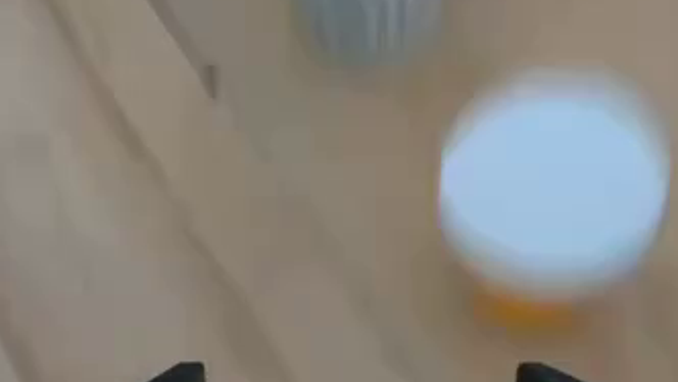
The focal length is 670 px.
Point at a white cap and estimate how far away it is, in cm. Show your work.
Pixel: (552, 191)
Edges: (440, 185), (668, 185)
Apparent size = 668 - 440 = 228 px
True size ≈ 4.5 cm
Depth = focal length · true size / apparent size = 670 · 4.5 / 228 = 13.2 cm
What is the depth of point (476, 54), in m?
0.223
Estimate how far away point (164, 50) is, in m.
0.445
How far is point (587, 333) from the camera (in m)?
0.188
